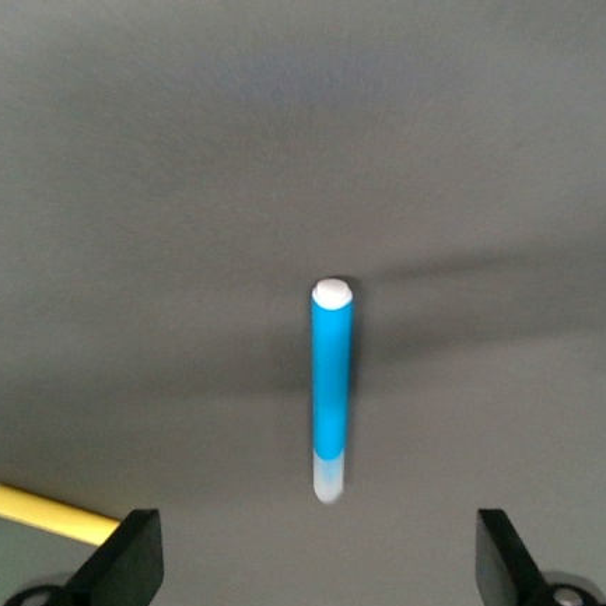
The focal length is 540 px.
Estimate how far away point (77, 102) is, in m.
0.172
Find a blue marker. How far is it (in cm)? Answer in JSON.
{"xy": [332, 294], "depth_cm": 20.2}
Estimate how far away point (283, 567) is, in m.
0.349
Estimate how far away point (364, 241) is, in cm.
19.6
